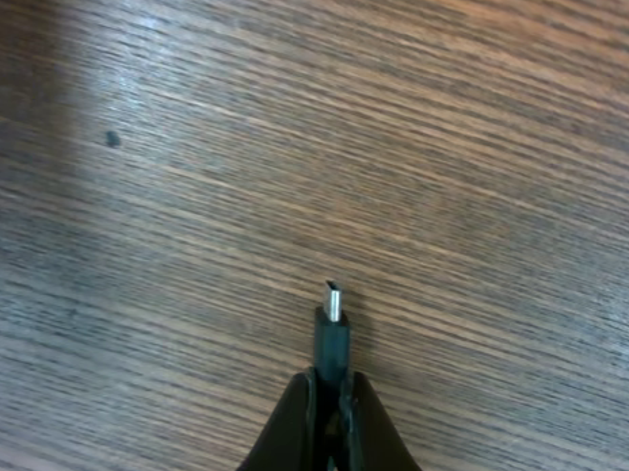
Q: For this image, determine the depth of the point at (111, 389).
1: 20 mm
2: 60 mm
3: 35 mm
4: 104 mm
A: 4: 104 mm
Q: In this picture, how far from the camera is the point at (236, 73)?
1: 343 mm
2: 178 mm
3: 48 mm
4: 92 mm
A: 4: 92 mm
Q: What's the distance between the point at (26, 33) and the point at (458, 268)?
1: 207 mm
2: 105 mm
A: 2: 105 mm
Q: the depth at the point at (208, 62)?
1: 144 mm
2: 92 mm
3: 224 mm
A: 2: 92 mm
